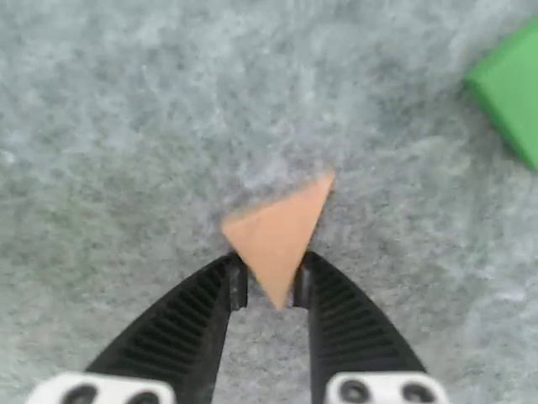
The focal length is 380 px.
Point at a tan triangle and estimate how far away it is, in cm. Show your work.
Position in the image: (270, 237)
Edge pixels: (241, 215), (308, 242)
Size in the image = sqrt((308 - 241)^2 + (242 - 215)^2) = 72 px
True size ≈ 2.1 cm
Depth = focal length * true size / size in the image = 380 * 2.1 / 72 = 11.1 cm
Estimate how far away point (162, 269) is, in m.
0.123
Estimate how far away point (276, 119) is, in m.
0.103
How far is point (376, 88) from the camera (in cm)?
10.1
